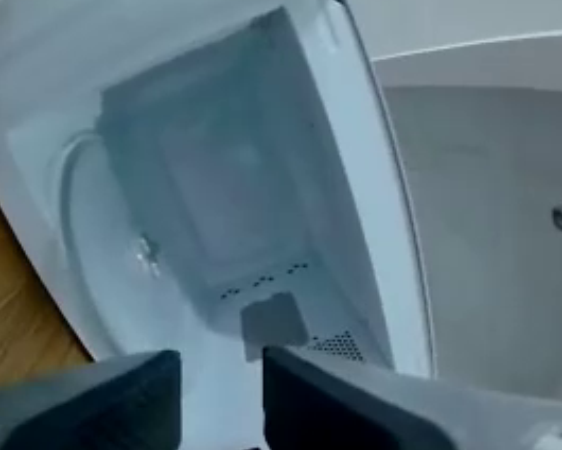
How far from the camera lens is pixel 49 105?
14.4 centimetres

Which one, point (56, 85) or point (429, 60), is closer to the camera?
point (56, 85)

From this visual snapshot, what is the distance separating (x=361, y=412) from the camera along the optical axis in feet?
0.234

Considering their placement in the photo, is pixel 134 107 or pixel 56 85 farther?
pixel 134 107

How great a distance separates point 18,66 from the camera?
96mm

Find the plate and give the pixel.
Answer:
(94, 223)

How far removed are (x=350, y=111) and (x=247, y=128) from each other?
25.1 centimetres

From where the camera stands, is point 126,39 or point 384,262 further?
point 384,262

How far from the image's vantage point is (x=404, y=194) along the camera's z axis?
19.6 cm

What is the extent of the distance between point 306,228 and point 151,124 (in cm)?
25.6

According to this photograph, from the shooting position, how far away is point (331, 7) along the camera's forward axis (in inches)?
6.02

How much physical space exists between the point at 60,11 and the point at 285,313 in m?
0.366

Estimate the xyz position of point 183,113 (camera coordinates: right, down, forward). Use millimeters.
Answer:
(-123, -143, 379)

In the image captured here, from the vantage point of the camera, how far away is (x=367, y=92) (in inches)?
6.73

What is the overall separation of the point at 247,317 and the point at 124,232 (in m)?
0.198

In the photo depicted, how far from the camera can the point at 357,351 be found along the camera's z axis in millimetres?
294

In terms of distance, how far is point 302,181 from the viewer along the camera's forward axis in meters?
0.416

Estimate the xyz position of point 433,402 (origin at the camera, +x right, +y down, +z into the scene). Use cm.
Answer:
(3.9, 4.4, 7.4)
